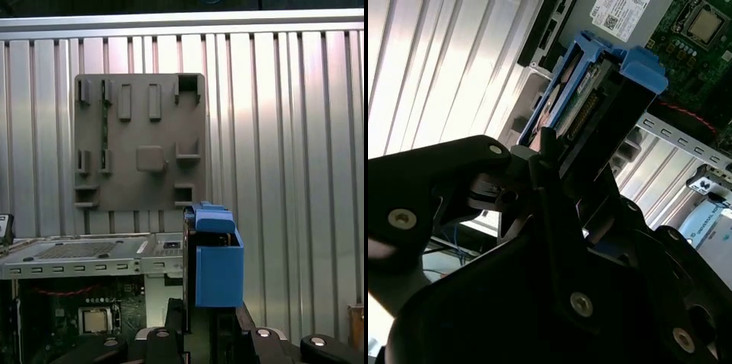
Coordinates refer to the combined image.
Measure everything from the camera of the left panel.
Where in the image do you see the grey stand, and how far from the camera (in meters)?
(140, 114), 0.474 meters

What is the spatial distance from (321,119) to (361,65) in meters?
0.113

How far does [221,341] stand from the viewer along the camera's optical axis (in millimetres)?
124

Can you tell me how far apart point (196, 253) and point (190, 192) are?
1.066 ft

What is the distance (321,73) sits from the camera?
0.485 metres

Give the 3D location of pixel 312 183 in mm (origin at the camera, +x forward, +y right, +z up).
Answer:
(480, 212, -3)

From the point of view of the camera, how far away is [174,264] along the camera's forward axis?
30.8cm

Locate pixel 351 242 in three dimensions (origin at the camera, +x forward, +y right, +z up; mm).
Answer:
(477, 276, -98)

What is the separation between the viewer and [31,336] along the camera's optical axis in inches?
16.17

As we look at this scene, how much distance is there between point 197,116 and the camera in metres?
0.476

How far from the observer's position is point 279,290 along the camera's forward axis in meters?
0.478

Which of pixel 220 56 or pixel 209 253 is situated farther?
pixel 220 56

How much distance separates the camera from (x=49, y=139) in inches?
18.97

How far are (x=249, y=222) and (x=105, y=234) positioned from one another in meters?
0.227

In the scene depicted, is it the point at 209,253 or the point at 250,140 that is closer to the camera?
the point at 209,253

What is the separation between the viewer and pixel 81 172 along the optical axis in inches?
17.84

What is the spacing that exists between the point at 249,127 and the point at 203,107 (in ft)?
0.268
